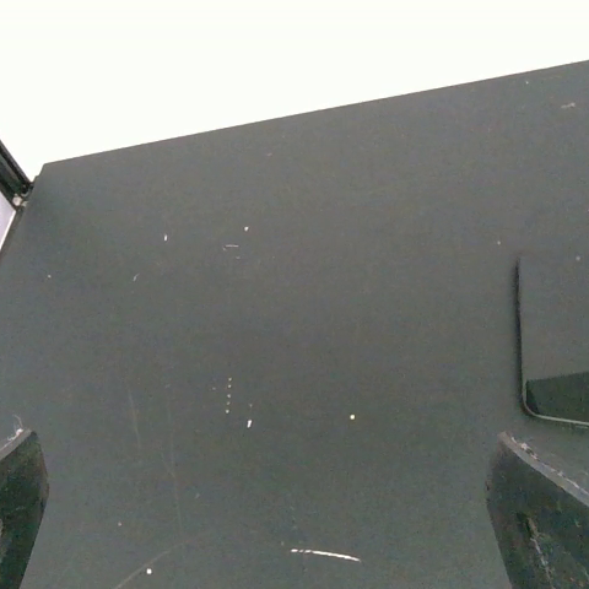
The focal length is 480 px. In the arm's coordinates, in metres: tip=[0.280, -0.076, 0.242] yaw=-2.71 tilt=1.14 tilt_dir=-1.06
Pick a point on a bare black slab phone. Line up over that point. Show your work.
Bare black slab phone: at (578, 368)
Spot straight below the gripper: below the image
Gap right in the image ≈ 0.180 m
Gap up in the image ≈ 0.137 m
Image right, in the arm's axes = (cos(yaw), sin(yaw)) = (cos(-2.71), sin(-2.71)) = (-0.908, -0.418)
Image up, in the arm's axes = (-sin(yaw), cos(yaw)) = (0.418, -0.908)
Move = gap right · image right + gap up · image up = 0.180 · (-0.908, -0.418) + 0.137 · (0.418, -0.908) = (-0.106, -0.200) m
Target = tip + move = (0.280, -0.076) + (-0.106, -0.200) = (0.174, -0.276) m
Distance to move = √((-0.106)² + (-0.200)²) = 0.226 m
Already lined up (within 0.02 m)? 0.226 ≥ 0.02, so no
